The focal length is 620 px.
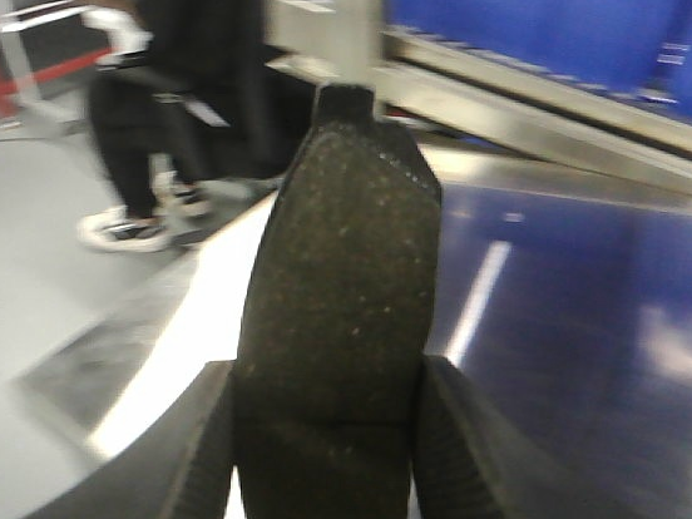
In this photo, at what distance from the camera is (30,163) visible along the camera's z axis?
8.112 feet

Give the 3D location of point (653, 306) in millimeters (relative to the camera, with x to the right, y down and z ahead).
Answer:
(231, 35, 478)

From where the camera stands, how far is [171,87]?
135.8 centimetres

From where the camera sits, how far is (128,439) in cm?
40.1

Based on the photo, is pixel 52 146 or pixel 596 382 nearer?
pixel 596 382

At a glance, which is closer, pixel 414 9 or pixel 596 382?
pixel 596 382

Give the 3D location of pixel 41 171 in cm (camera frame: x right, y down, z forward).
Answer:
(-120.0, -35.0, 241.2)

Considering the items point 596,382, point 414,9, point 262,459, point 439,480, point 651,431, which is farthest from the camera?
point 414,9

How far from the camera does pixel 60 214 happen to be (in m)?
2.16

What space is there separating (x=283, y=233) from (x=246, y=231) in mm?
464

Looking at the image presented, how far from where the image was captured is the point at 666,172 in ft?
2.08

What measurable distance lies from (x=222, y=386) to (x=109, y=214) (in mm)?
2032

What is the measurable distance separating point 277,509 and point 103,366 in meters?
0.37

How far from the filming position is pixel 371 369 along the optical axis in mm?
117

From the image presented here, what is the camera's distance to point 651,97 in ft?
2.31

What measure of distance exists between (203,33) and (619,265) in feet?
3.47

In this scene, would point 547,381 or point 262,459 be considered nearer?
point 262,459

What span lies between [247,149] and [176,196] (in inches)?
26.25

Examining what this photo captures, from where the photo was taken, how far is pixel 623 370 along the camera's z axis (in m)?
0.43

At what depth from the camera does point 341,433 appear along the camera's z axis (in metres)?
0.12

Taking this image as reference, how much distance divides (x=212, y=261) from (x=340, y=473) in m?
0.43

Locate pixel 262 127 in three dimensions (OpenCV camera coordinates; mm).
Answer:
(-189, -300, 1390)

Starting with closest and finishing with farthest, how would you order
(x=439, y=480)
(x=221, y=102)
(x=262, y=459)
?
(x=439, y=480) → (x=262, y=459) → (x=221, y=102)
